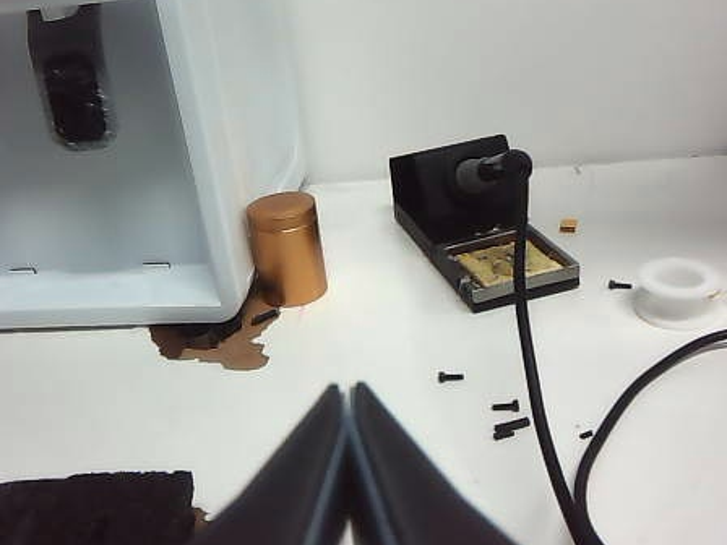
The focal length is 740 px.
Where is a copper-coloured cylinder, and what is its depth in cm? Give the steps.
Pixel: (283, 219)
Edges: (278, 193), (295, 305)
Size in the image = √((295 - 278)² + (305 - 193)²) = 113 px
Physical size ≈ 7.5 cm
Distance from the camera = focal length × physical size / size in the image = 740 × 7.5 / 113 = 49.1 cm
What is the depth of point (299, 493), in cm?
7.1
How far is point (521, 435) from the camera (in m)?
0.352
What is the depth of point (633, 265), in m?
0.478
